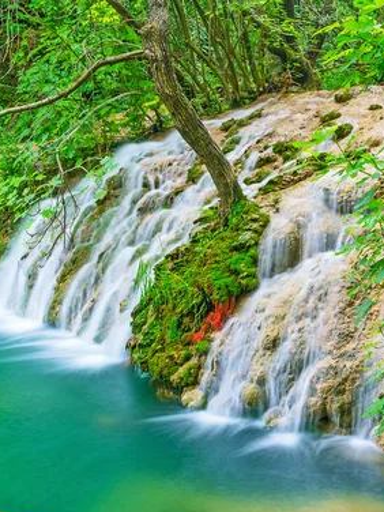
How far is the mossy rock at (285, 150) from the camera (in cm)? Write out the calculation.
Endpoints: (272, 150), (299, 150)
Actual size: about 36.2 cm
Apparent size = 299 - 272 = 27 px
Focal length: about 600 px
Depth = focal length * actual size / apparent size = 600 * 36.2 / 27 = 804.4 cm
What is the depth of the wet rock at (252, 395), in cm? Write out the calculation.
Endpoints: (252, 383), (252, 407)
Actual size: about 19.9 cm
Apparent size = 407 - 383 = 24 px
Depth = focal length * actual size / apparent size = 600 * 19.9 / 24 = 497.5 cm
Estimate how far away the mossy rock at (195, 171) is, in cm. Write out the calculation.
Endpoints: (203, 163), (188, 182)
Actual size: about 33.0 cm
Apparent size = sqrt((203 - 188)^2 + (182 - 163)^2) = 24 px
Depth = focal length * actual size / apparent size = 600 * 33.0 / 24 = 825.0 cm
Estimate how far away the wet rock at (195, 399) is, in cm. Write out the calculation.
Endpoints: (180, 398), (206, 398)
Actual size: about 22.8 cm
Apparent size = 206 - 180 = 26 px
Depth = focal length * actual size / apparent size = 600 * 22.8 / 26 = 526.2 cm
